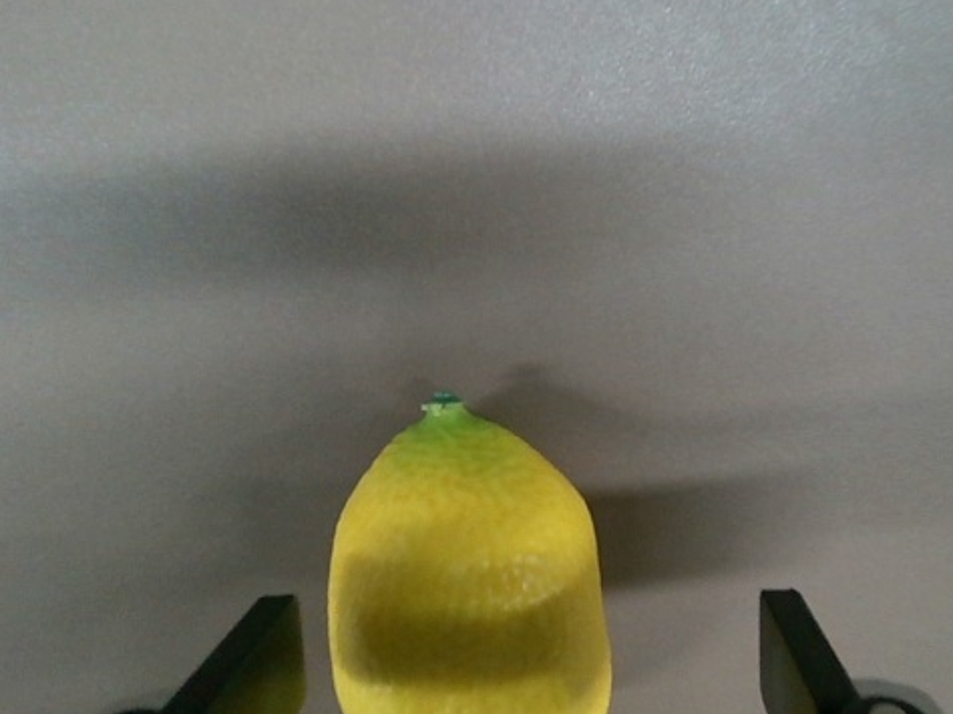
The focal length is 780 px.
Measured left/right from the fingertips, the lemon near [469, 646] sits 1 cm to the left.
